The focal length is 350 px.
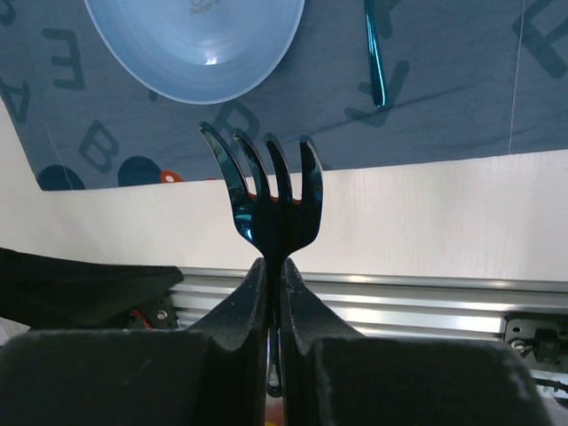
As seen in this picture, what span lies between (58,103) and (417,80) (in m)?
0.38

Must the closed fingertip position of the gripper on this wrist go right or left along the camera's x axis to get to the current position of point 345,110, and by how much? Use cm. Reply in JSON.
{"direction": "right", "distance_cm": 5.8}

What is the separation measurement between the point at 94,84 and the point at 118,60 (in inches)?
2.73

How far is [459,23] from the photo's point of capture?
0.838ft

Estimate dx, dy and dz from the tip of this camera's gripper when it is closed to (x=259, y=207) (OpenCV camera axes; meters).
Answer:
(-0.006, -0.024, -0.015)

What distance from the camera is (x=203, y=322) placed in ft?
0.27

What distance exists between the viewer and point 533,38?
24.8 cm

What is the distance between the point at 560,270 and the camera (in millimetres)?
321

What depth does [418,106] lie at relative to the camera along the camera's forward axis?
0.29m

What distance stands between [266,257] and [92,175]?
0.37 m

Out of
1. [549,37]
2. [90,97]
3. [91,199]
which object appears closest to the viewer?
[549,37]

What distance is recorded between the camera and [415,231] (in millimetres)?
343

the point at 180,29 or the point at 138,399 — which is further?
the point at 180,29

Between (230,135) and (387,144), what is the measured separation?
0.15 metres

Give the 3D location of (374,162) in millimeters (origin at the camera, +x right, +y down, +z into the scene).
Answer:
(83, -49, 321)

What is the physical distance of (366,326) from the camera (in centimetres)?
41.2

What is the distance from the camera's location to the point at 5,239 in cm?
53.4

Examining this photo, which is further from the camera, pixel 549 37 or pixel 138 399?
pixel 549 37

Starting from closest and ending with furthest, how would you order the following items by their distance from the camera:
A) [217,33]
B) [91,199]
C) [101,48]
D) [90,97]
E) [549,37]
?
1. [549,37]
2. [217,33]
3. [101,48]
4. [90,97]
5. [91,199]

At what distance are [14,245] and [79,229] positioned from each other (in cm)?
15.1

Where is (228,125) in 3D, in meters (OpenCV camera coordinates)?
(-0.055, -0.089, 0.343)

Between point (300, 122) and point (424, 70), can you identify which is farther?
point (300, 122)

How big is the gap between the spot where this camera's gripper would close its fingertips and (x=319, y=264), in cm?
24.9

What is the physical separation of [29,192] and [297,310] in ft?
1.70

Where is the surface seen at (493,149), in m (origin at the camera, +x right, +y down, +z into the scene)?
(0.175, -0.056, 0.288)

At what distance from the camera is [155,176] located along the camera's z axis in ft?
1.30

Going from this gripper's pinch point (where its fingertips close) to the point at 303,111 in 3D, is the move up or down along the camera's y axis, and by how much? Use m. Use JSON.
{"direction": "up", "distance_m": 0.115}
